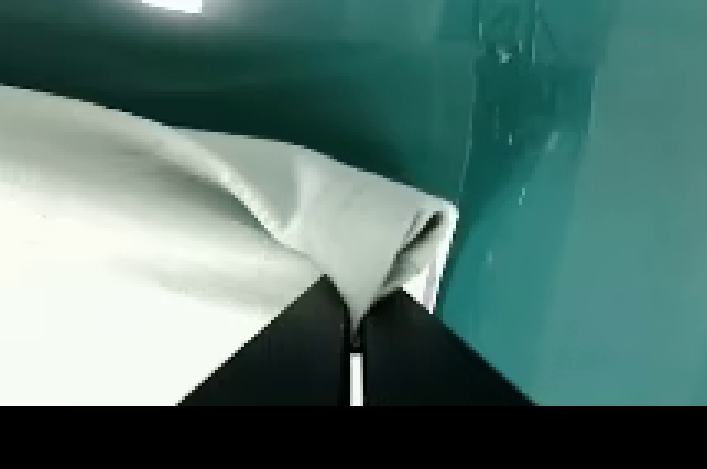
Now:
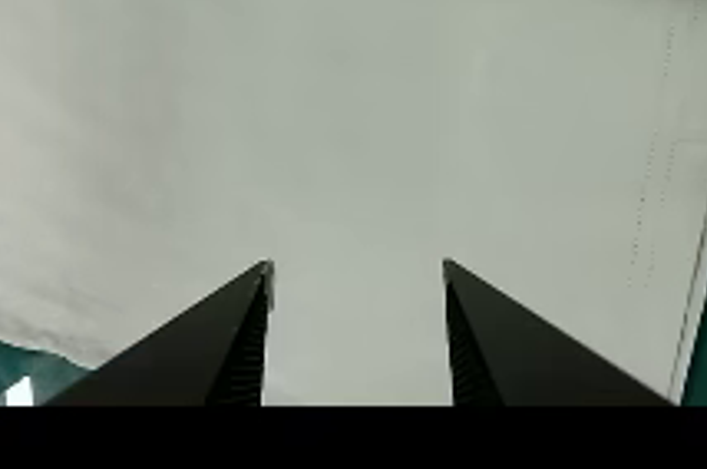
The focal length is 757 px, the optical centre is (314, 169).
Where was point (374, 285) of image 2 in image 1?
out of view
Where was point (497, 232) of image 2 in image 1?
out of view
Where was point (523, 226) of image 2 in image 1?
out of view
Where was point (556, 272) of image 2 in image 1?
out of view
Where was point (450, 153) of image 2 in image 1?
out of view
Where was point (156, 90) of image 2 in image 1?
out of view
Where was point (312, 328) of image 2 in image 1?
out of view
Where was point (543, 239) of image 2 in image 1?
out of view
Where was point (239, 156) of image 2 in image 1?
out of view
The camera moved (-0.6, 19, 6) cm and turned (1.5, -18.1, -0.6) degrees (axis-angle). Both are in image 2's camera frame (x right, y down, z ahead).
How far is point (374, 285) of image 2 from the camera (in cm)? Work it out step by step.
In image 1: out of view, so can't triangulate
Estimated depth ≈ 34.4 cm
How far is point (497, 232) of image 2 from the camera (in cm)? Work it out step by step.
In image 1: out of view, so can't triangulate
Estimated depth ≈ 30.8 cm
